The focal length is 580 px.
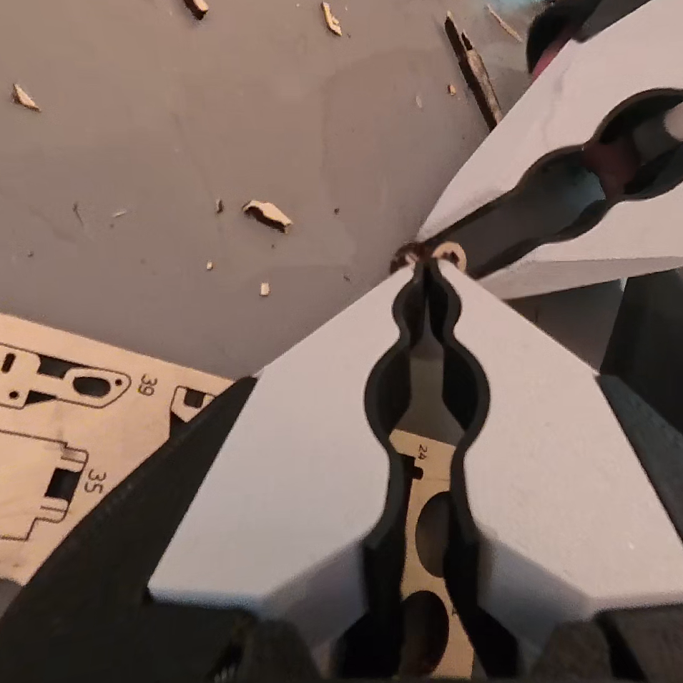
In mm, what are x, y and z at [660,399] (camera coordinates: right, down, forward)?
(168, 31, 280)

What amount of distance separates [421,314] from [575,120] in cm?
6.7

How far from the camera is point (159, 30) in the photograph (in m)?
0.134

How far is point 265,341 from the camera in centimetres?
13.8

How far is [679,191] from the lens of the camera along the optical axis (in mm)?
138

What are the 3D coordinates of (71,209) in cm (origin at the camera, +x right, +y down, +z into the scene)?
(-5.0, -2.5, 11.8)

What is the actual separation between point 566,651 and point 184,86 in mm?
133

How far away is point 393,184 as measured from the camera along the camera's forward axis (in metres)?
0.171

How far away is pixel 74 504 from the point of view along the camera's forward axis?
107 millimetres

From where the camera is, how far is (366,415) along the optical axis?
0.089 metres

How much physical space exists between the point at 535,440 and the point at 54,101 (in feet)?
0.359

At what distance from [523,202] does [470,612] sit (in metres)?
0.145

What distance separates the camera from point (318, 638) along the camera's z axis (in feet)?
0.239

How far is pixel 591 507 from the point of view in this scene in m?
0.069

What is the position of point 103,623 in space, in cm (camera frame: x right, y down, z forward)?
(-2.4, 3.0, 6.6)

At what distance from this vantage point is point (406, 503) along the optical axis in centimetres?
14.4
